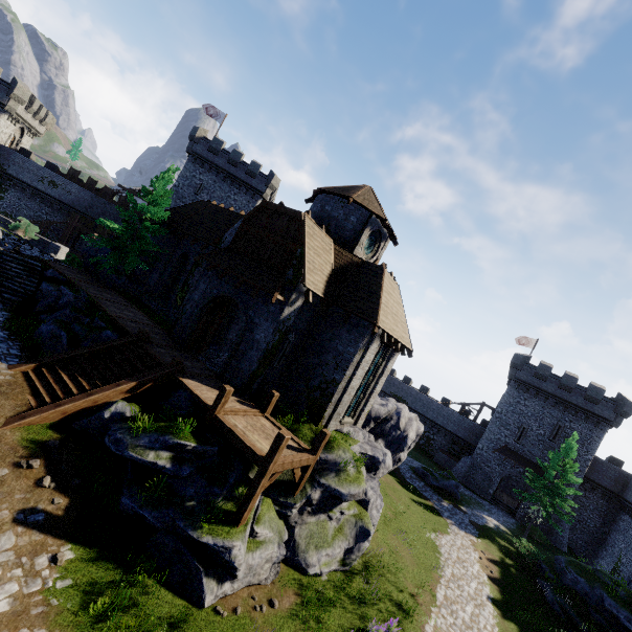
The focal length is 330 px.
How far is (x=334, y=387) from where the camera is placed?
1643cm

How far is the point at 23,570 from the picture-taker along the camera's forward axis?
814cm

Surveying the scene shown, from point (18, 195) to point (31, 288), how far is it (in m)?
30.7

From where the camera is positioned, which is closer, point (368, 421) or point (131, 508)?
point (131, 508)

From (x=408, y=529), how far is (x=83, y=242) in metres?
46.2

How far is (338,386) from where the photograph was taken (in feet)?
53.6

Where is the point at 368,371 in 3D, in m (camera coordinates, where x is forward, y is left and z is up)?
(18.28, -2.90, -3.06)

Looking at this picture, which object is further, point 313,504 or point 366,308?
point 366,308

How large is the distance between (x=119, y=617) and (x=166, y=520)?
7.30 feet

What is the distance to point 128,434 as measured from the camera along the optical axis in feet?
35.3

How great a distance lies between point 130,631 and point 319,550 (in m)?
7.14

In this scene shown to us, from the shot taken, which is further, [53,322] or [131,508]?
[53,322]

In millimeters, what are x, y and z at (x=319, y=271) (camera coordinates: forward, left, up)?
(16733, -191, 2224)

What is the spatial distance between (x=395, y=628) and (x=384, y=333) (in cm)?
1171

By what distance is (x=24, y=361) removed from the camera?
43.2 ft

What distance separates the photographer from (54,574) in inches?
332

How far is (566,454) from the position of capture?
30.1 m

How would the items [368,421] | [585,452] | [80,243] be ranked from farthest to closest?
[80,243], [585,452], [368,421]

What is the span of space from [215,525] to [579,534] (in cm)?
4473

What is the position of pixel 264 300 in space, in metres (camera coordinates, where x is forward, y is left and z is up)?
(16.05, 2.47, 0.73)

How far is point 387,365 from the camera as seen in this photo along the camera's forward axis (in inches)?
787

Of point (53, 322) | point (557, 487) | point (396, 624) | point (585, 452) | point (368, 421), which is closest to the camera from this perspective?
point (396, 624)

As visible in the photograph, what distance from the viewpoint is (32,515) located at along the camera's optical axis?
29.6 ft
